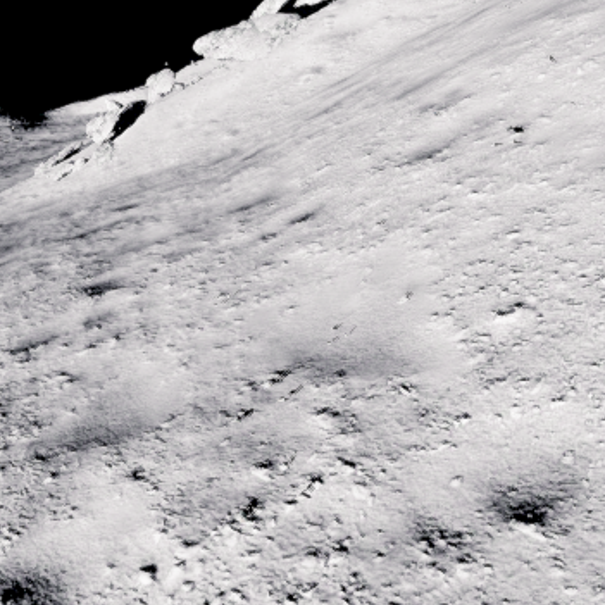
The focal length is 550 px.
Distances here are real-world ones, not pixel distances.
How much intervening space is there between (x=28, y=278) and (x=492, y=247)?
6.40 meters

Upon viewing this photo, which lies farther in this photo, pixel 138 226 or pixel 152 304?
pixel 138 226

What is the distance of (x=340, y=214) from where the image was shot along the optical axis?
536 centimetres

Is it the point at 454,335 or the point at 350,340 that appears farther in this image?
the point at 350,340

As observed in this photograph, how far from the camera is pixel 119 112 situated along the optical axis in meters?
22.4

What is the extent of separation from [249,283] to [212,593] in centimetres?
305

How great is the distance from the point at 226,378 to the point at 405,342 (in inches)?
48.4

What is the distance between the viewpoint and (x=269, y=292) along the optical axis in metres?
4.62

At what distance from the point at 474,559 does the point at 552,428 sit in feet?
2.44

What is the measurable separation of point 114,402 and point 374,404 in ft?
6.43

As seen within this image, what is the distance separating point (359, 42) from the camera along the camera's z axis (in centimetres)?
1286

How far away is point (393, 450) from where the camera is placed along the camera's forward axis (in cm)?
256

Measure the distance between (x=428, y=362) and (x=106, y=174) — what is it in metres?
13.1

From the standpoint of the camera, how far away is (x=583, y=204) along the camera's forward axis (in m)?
3.46

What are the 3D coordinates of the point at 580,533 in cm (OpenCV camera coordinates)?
(107, 89, 190)

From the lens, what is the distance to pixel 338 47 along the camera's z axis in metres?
13.1

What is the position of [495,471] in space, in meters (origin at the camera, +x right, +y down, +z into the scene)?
(0.85, 0.75, 2.27)

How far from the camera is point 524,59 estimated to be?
615cm

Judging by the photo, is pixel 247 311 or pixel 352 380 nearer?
pixel 352 380

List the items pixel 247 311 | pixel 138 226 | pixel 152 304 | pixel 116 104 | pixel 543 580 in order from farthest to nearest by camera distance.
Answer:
pixel 116 104 → pixel 138 226 → pixel 152 304 → pixel 247 311 → pixel 543 580

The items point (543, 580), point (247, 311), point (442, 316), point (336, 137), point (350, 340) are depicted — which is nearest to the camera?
point (543, 580)

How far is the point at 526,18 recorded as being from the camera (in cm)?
727

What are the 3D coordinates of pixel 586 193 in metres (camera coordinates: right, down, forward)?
(1.87, -0.70, 3.55)
